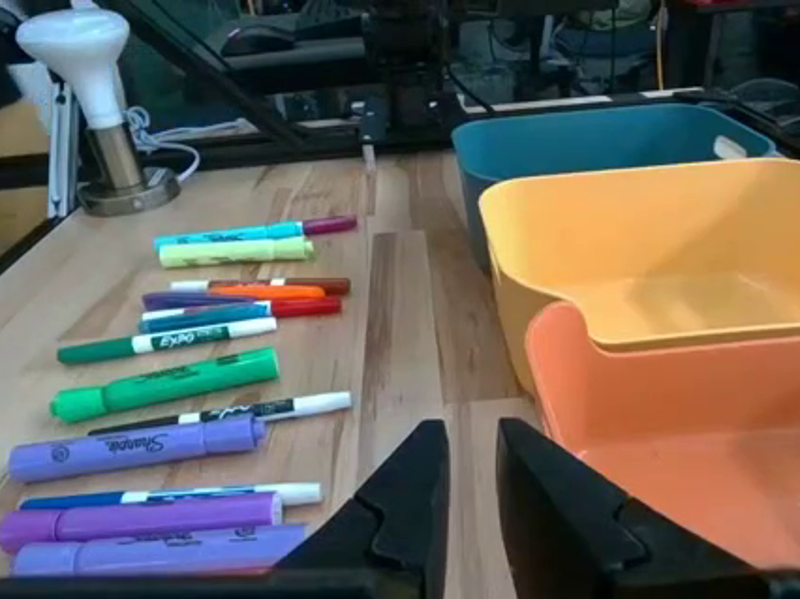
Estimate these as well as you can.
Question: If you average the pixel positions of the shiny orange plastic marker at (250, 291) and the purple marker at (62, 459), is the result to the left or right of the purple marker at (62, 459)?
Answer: right

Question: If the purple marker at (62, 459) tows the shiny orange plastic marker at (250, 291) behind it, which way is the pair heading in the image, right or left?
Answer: left

